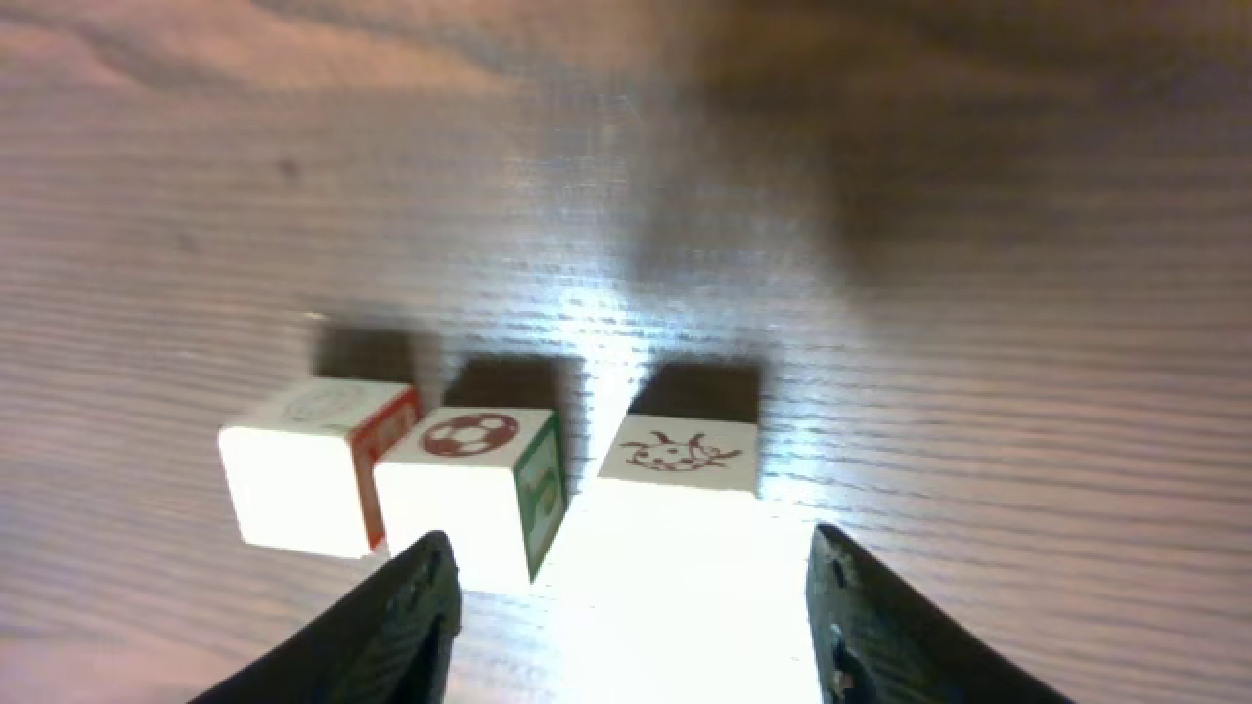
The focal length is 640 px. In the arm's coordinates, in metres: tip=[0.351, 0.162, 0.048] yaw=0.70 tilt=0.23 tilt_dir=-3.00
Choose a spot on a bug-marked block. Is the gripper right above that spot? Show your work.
Bug-marked block: pixel (673, 454)
Spot straight below the gripper: (650, 482)
Gap right in the picture ~ 0.003 m
Gap up in the picture ~ 0.001 m
Picture right, in the arm's axes = (cos(yaw), sin(yaw)) = (cos(0.70), sin(0.70)) = (0.765, 0.644)
Picture up, in the arm's axes = (-sin(yaw), cos(yaw)) = (-0.644, 0.765)
Move = gap right * picture right + gap up * picture up = 0.003 * (0.765, 0.644) + 0.001 * (-0.644, 0.765) = (0.002, 0.003) m
Target = tip + move = (0.351, 0.162) + (0.002, 0.003) = (0.353, 0.165) m
Length of the move = sqrt(0.002**2 + 0.003**2) = 0.004 m
Lined up (within 0.02 m)? 0.004 < 0.02, so yes
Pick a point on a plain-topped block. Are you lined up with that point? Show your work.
Plain-topped block: pixel (304, 480)
Spot straight below the gripper: (650, 482)
Gap right in the picture ~ -0.076 m
Gap up in the picture ~ -0.008 m
Picture right, in the arm's axes = (cos(yaw), sin(yaw)) = (cos(0.70), sin(0.70)) = (0.765, 0.644)
Picture up, in the arm's axes = (-sin(yaw), cos(yaw)) = (-0.644, 0.765)
Move = gap right * picture right + gap up * picture up = -0.076 * (0.765, 0.644) + (-0.008) * (-0.644, 0.765) = (-0.053, -0.055) m
Target = tip + move = (0.351, 0.162) + (-0.053, -0.055) = (0.298, 0.107) m
Length of the move = sqrt((-0.053)**2 + (-0.055)**2) = 0.076 m
Lined up (within 0.02 m)? 0.076 >= 0.02, so no
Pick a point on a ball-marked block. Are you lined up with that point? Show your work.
Ball-marked block: pixel (470, 487)
Spot straight below the gripper: (650, 482)
Gap right in the picture ~ -0.037 m
Gap up in the picture ~ -0.005 m
Picture right, in the arm's axes = (cos(yaw), sin(yaw)) = (cos(0.70), sin(0.70)) = (0.765, 0.644)
Picture up, in the arm's axes = (-sin(yaw), cos(yaw)) = (-0.644, 0.765)
Move = gap right * picture right + gap up * picture up = -0.037 * (0.765, 0.644) + (-0.005) * (-0.644, 0.765) = (-0.025, -0.028) m
Target = tip + move = (0.351, 0.162) + (-0.025, -0.028) = (0.326, 0.134) m
Length of the move = sqrt((-0.025)**2 + (-0.028)**2) = 0.038 m
Lined up (within 0.02 m)? 0.038 >= 0.02, so no
